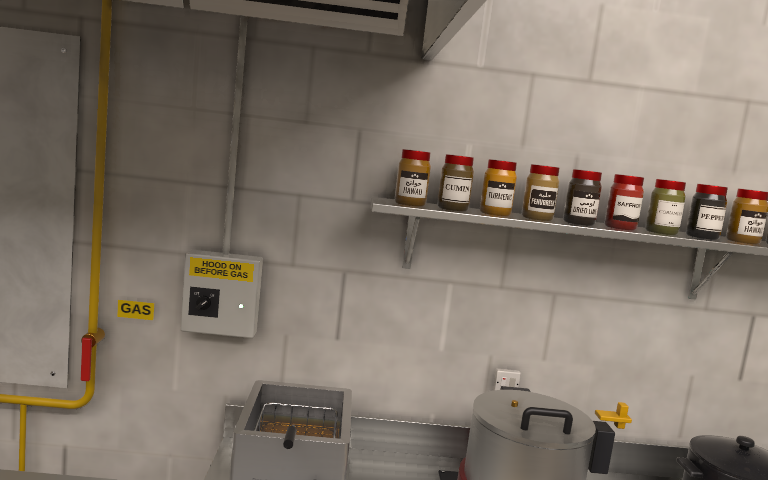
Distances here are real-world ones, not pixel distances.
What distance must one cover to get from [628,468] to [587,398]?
0.829ft

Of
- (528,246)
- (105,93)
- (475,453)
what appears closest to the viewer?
(475,453)

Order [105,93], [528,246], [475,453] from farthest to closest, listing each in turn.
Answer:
[528,246] > [105,93] > [475,453]

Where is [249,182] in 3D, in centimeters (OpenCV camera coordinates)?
(-36.8, -15.7, 170.6)

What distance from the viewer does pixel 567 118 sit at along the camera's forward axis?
1.708 m

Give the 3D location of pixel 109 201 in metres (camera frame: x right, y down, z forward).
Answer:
(-0.749, -0.105, 1.701)

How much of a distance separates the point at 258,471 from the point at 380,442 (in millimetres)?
477

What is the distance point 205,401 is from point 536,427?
941mm

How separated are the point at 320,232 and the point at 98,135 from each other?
0.628m

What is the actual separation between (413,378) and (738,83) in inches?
48.01

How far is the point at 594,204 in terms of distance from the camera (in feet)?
5.298

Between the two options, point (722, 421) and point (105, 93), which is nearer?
point (105, 93)

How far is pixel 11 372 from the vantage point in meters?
1.762

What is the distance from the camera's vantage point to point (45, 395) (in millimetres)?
1784

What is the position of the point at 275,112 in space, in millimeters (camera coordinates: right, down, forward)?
(-292, -343, 1678)

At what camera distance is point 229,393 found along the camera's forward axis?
180.2cm

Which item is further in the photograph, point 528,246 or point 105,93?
point 528,246

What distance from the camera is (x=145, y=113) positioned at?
5.468 feet

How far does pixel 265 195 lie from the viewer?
1713 mm

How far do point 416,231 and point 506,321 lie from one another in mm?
406

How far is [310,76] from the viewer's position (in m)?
1.666

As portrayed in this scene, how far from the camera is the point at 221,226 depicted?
67.83 inches

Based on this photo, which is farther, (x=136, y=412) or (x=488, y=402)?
(x=136, y=412)
